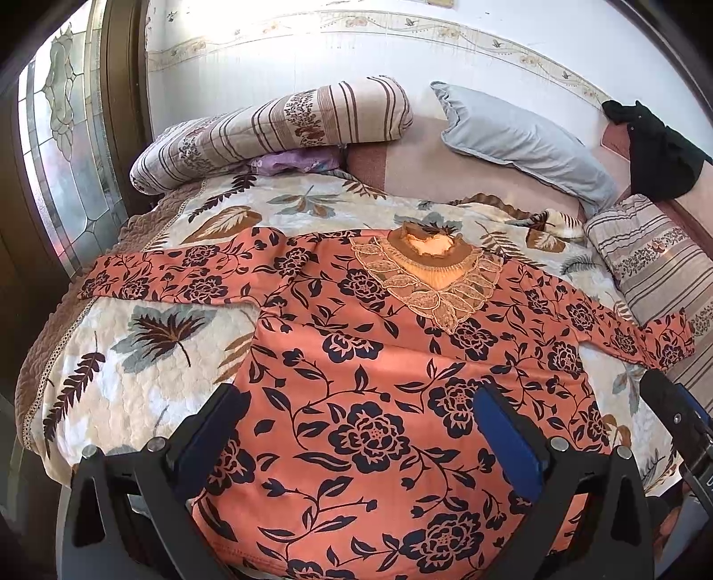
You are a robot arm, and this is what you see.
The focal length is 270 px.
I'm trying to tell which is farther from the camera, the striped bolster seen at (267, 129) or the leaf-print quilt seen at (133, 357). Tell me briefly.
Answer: Probably the striped bolster.
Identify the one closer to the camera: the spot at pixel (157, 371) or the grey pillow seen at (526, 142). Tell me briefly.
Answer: Looks like the spot at pixel (157, 371).
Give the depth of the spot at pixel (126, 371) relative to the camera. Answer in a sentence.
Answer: Its depth is about 24.6 cm.
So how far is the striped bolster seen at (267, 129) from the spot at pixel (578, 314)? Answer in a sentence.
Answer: They're about 72.1 cm apart.
